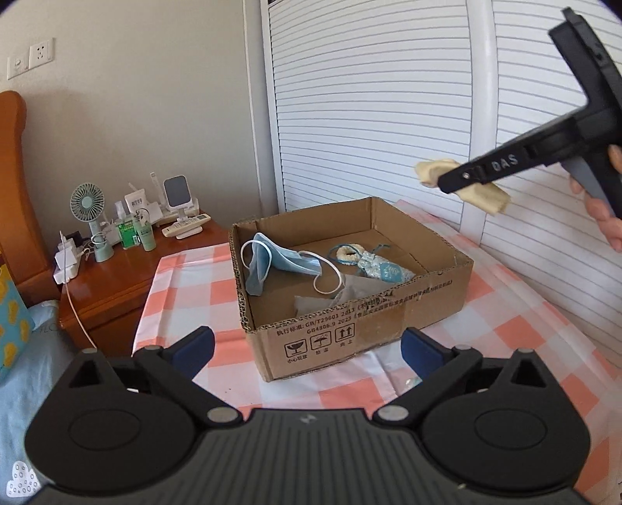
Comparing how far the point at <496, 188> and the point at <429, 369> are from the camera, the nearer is the point at <429, 369>.
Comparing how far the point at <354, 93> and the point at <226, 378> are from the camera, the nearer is the point at <226, 378>.
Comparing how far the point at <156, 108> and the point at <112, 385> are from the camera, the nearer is the point at <112, 385>.
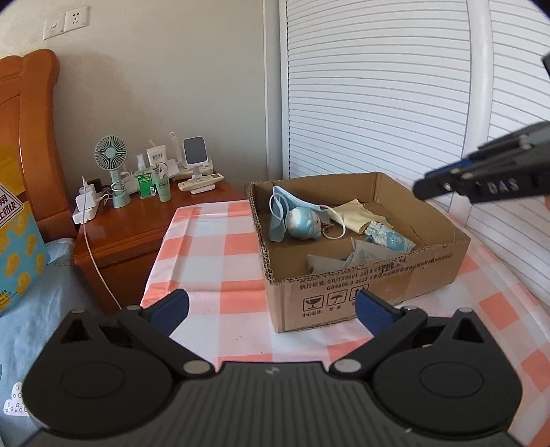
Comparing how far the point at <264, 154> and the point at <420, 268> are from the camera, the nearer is the point at <420, 268>.
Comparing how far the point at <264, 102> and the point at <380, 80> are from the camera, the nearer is the point at <380, 80>.
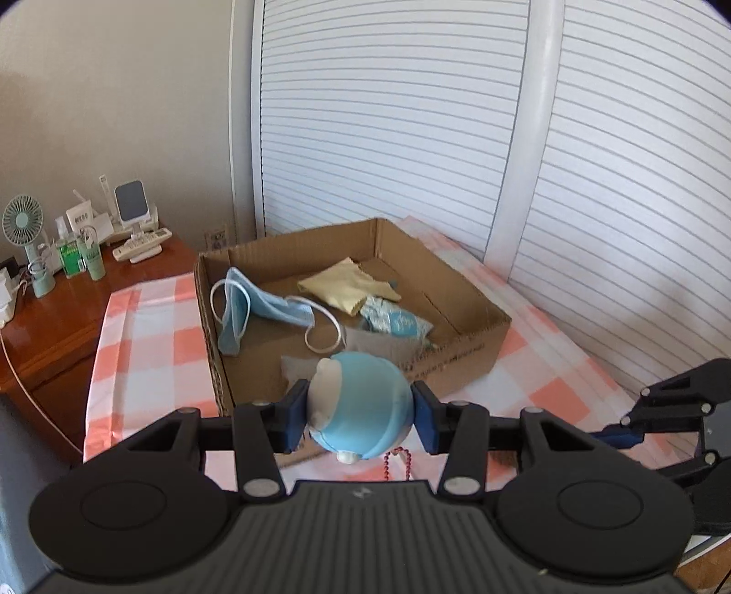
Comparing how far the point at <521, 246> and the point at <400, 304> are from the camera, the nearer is the point at <400, 304>.
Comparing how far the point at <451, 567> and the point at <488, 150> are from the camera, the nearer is the point at <451, 567>.
